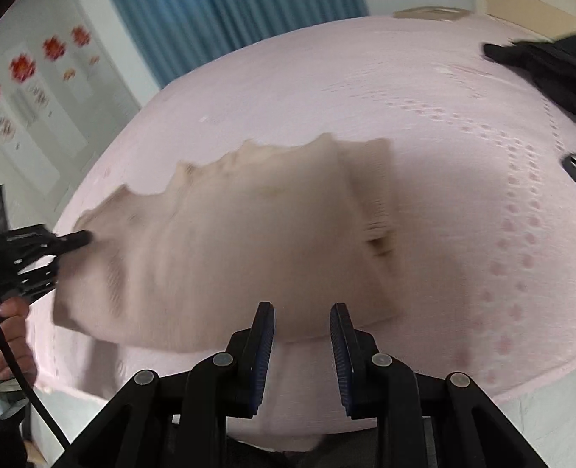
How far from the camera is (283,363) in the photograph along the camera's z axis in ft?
0.529

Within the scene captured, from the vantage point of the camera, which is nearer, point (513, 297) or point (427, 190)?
point (513, 297)

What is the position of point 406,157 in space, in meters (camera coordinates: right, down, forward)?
(0.124, -0.083, 0.248)

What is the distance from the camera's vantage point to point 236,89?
24.33 inches

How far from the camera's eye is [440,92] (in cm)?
32.0

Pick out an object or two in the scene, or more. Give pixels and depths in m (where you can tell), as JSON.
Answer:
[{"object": "bedspread", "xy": [466, 146], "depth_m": 0.231}, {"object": "sweater", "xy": [229, 244]}]

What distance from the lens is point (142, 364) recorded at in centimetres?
19.8

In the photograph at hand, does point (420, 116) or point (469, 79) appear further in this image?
point (469, 79)

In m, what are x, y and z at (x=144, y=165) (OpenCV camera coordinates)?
(-0.325, -0.157, 0.513)

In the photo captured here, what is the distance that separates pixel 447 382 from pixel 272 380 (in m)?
0.129

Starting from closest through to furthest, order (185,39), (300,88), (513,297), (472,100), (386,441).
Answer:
(386,441), (513,297), (472,100), (300,88), (185,39)

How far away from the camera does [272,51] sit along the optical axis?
33.60 inches

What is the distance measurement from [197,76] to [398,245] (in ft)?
4.413

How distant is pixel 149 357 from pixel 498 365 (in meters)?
0.279

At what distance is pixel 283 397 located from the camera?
0.149 meters

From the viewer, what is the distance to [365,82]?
40.5cm

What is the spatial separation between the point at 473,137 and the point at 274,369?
12.50 inches

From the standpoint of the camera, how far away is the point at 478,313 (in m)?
0.134
